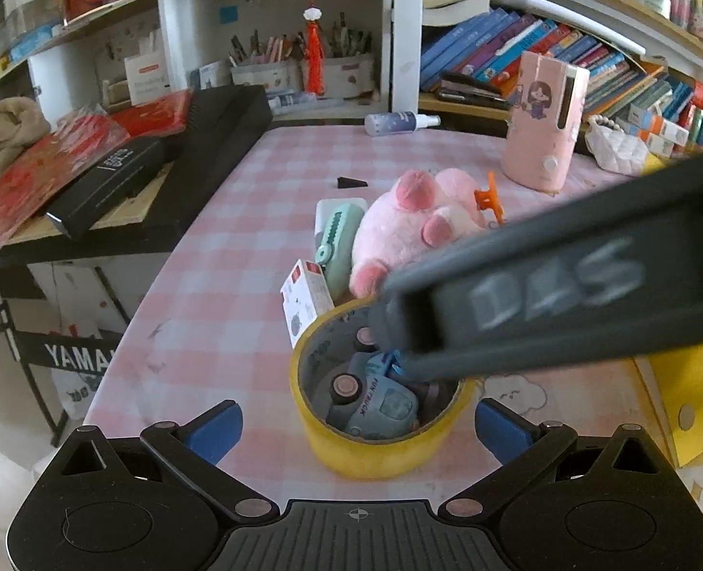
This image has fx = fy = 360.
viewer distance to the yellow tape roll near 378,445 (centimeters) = 13
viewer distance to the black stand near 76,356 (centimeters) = 70
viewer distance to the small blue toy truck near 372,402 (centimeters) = 15
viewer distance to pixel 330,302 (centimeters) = 21
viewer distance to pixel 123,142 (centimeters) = 39
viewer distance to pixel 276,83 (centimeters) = 62
